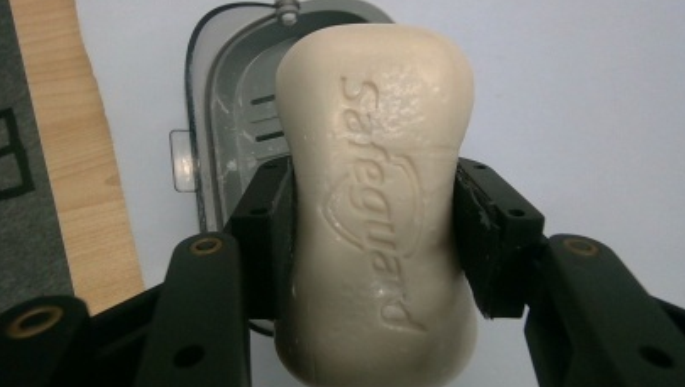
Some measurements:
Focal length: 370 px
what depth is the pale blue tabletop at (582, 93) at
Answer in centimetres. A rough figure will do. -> 19 cm
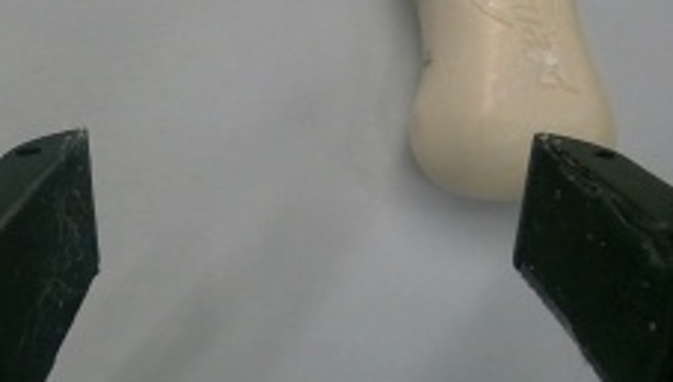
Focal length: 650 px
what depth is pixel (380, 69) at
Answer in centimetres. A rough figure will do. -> 19 cm
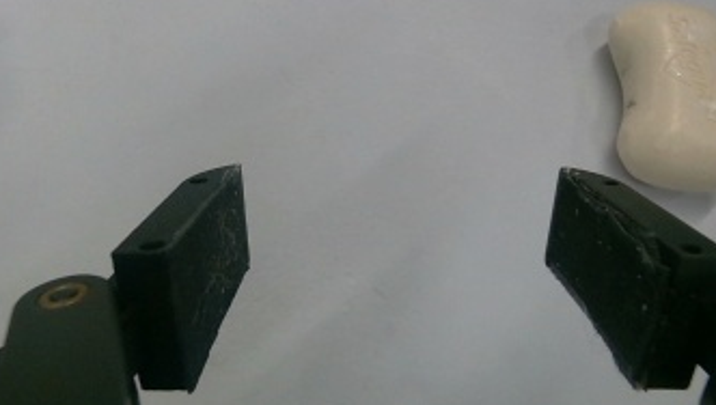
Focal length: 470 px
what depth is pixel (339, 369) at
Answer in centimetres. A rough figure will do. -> 17 cm
